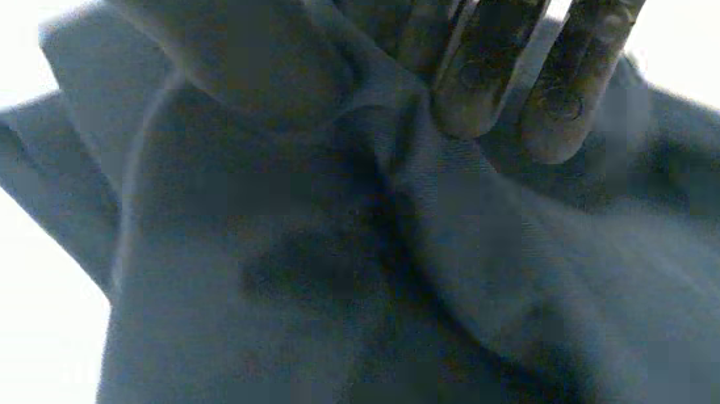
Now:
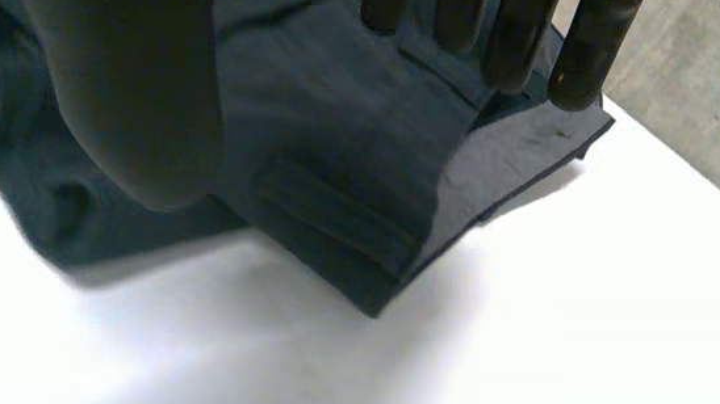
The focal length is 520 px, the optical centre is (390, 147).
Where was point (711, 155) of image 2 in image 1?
out of view
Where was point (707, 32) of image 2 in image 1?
out of view
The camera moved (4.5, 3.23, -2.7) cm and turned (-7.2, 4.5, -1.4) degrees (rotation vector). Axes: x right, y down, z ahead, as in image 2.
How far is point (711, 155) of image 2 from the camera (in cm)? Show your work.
Same point in image 1: out of view, so can't triangulate
Depth ≈ 55.8 cm
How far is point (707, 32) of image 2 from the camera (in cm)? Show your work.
Same point in image 1: out of view, so can't triangulate
Depth ≈ 55.0 cm
